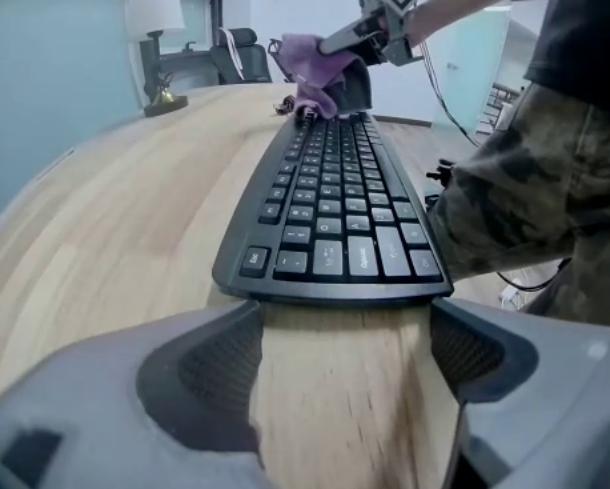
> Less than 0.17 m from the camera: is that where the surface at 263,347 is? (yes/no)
Yes
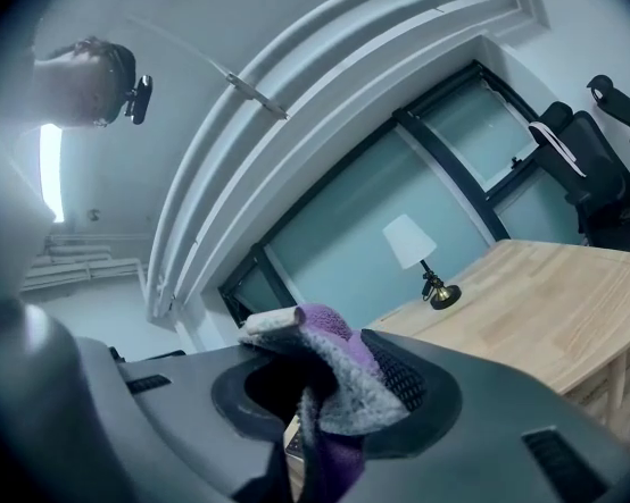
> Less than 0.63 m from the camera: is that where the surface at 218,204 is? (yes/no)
No
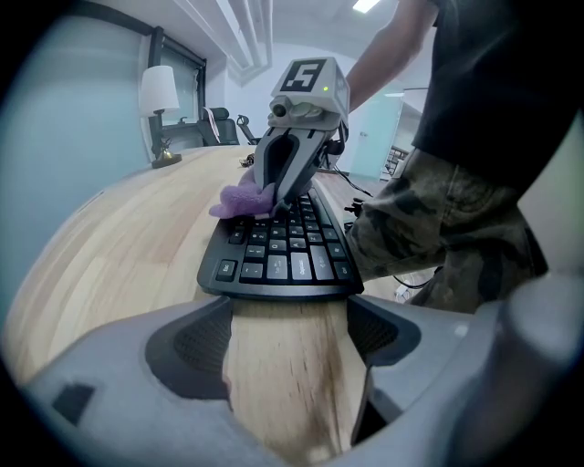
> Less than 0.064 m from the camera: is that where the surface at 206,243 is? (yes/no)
No
